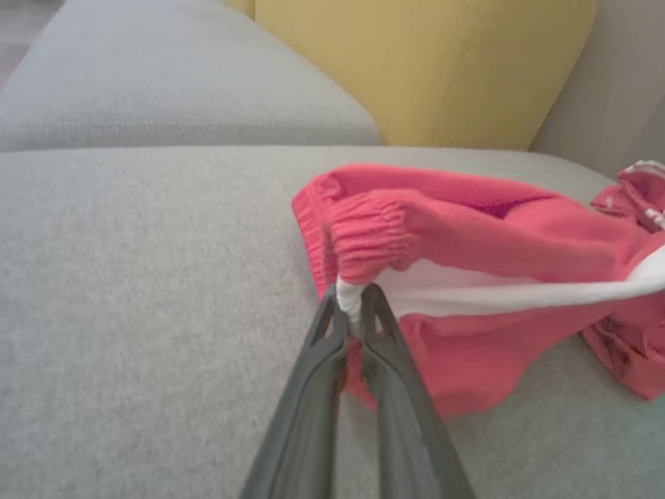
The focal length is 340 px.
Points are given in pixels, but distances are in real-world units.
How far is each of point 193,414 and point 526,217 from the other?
0.568ft

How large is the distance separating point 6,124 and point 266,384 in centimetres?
47.1

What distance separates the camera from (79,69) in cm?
46.7

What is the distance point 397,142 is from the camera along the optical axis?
25.44 inches

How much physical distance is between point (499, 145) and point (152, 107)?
58.6 cm

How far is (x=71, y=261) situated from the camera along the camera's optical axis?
17.9cm

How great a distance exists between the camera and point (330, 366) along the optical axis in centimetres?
7.3

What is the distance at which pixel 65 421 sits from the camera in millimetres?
122

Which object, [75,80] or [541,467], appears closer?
[541,467]

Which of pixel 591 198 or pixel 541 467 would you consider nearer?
pixel 541 467

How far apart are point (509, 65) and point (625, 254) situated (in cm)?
50.1

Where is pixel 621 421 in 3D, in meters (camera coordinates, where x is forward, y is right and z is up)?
(0.162, 0.153, -0.091)

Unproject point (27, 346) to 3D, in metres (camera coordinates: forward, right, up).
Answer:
(0.141, -0.127, -0.040)

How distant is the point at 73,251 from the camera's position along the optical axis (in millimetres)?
185

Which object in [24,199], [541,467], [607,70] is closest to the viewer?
[541,467]

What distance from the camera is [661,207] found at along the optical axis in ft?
1.038

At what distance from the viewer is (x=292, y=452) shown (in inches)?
2.15

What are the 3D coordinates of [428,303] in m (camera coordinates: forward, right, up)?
(0.107, 0.031, -0.018)

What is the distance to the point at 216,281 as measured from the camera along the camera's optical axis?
182 mm

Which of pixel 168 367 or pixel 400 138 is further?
pixel 400 138

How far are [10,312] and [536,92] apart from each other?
741 mm

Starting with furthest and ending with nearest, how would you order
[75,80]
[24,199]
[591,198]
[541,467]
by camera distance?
[75,80] → [591,198] → [24,199] → [541,467]

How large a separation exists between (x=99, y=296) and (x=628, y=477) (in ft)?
0.875
